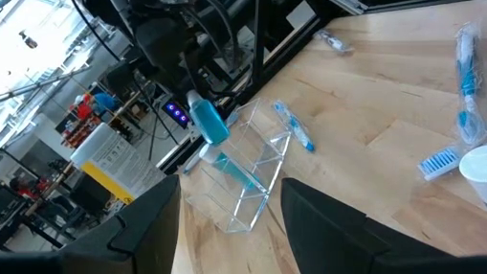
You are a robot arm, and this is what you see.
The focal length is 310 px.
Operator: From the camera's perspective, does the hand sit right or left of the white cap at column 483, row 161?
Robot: Left.
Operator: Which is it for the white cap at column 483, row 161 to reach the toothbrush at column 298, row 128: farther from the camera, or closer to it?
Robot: Farther.
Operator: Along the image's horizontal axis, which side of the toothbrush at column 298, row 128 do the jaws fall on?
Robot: Left.
